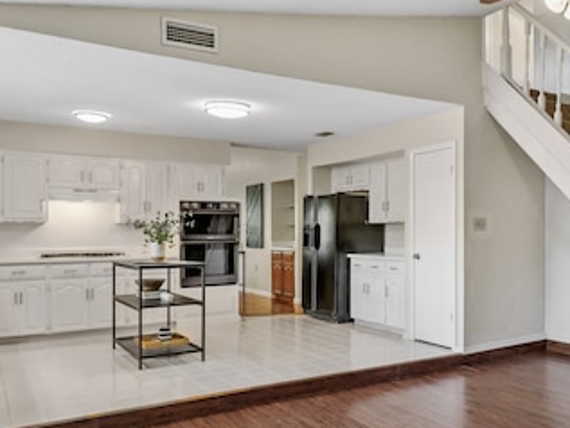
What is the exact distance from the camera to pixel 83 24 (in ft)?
13.0

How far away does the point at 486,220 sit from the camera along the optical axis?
5.29 meters

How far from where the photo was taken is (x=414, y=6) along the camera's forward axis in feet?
15.6

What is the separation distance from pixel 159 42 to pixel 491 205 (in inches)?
133

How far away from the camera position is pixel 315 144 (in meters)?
7.86

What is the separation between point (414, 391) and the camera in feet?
14.2

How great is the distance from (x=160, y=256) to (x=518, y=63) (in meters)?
4.75

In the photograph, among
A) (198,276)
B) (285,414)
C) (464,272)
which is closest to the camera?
(285,414)

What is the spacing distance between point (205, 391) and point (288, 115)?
3.05m

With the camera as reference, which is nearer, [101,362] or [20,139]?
[101,362]

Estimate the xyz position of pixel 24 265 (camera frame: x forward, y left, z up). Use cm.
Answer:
(657, 278, -59)

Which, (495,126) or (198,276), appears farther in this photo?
(198,276)

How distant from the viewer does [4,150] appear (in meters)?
6.89

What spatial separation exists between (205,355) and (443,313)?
2.38 metres

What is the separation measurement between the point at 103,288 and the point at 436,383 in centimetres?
419

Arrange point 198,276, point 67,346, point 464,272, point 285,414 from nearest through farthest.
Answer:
point 285,414
point 464,272
point 67,346
point 198,276

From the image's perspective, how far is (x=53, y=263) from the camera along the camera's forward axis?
22.0 feet

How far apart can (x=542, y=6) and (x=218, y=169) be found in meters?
4.60

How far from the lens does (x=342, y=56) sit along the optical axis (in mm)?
4737

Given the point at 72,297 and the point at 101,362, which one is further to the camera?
the point at 72,297

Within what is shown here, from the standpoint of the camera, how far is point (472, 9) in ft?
16.7

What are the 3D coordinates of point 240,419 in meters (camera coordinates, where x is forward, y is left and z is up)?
(3.84, 0.29, -1.44)

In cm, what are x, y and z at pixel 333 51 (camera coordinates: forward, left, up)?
(471, -44, 137)
